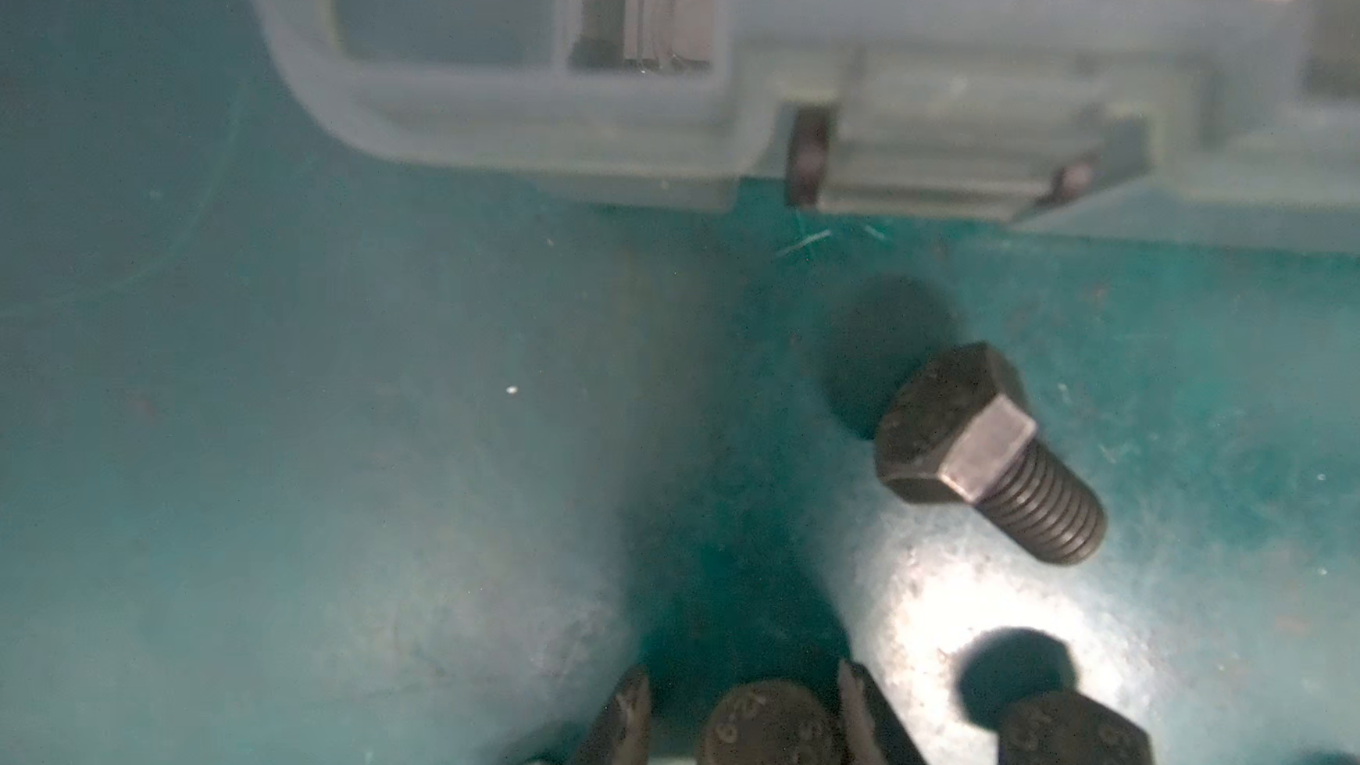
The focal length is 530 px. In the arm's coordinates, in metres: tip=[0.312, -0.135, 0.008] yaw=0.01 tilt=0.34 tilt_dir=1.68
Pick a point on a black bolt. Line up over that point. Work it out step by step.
Black bolt: pixel (770, 756)
Where the gripper would land: (736, 708)
Offset right in the picture ≈ 0.006 m
Offset up in the picture ≈ -0.003 m
Picture right, in the arm's axes = (cos(yaw), sin(yaw)) = (cos(0.01), sin(0.01)) = (1.000, 0.010)
Picture up, in the arm's axes = (-sin(yaw), cos(yaw)) = (-0.010, 1.000)
Move = offset right × picture right + offset up × picture up = 0.006 × (1.000, 0.010) + (-0.003) × (-0.010, 1.000) = (0.006, -0.003) m
Target = tip + move = (0.312, -0.135) + (0.006, -0.003) = (0.318, -0.138) m
Distance to move = √(0.006² + (-0.003)²) = 0.007 m
Already lined up (within 0.02 m)? 0.007 < 0.02, so yes
